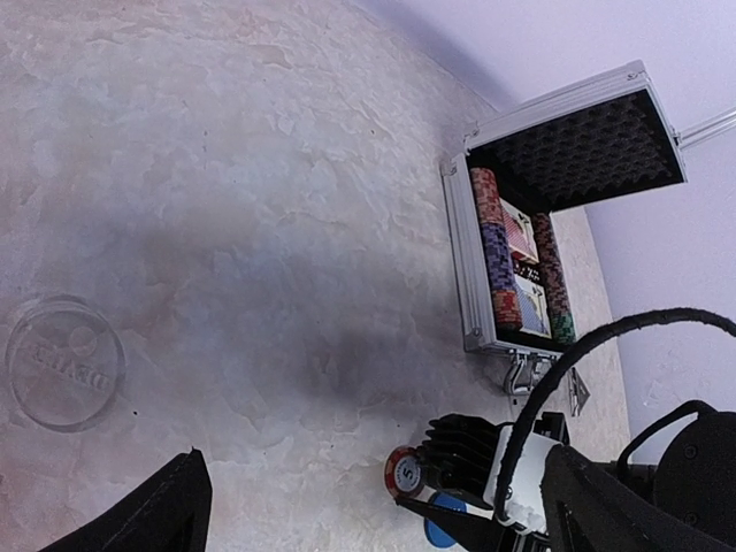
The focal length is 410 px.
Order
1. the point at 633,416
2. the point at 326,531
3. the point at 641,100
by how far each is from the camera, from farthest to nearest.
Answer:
the point at 633,416
the point at 641,100
the point at 326,531

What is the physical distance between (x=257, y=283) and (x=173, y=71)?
16.5cm

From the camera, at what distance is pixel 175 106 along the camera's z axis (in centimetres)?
23.4

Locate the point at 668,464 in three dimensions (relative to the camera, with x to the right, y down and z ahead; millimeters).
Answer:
(111, 70, 111)

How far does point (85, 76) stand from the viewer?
0.630ft

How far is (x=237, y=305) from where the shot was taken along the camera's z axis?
0.226 m

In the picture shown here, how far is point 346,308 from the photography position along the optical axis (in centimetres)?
28.0

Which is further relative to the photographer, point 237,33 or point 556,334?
point 556,334

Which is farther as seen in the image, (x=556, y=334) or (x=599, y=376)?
(x=599, y=376)

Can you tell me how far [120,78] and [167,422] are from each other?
0.214m

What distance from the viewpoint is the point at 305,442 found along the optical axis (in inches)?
8.88

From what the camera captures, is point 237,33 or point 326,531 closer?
point 326,531

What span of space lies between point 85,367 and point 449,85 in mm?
556

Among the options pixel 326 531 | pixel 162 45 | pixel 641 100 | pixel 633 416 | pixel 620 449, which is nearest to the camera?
pixel 326 531

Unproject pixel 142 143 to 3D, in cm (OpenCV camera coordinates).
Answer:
(-13.8, -8.1, 21.1)

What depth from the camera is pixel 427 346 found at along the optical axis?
32.3cm

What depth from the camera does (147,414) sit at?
0.565 ft

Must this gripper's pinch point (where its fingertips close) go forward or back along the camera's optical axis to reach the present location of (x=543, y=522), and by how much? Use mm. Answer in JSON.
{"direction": "forward", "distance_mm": 56}

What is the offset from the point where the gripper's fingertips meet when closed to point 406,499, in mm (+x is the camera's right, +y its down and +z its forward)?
(23, 95, 144)

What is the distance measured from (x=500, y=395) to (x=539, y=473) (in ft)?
0.728

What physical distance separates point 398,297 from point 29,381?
0.846ft

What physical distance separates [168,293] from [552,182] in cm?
45.6

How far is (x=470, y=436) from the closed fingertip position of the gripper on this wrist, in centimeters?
8.0

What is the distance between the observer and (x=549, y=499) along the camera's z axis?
8.8cm

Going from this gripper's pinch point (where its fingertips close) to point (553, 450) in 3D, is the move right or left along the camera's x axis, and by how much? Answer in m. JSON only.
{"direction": "right", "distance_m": 0.046}

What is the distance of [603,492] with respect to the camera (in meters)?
0.065

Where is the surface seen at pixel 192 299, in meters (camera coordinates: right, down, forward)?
(-0.097, 0.012, 0.208)
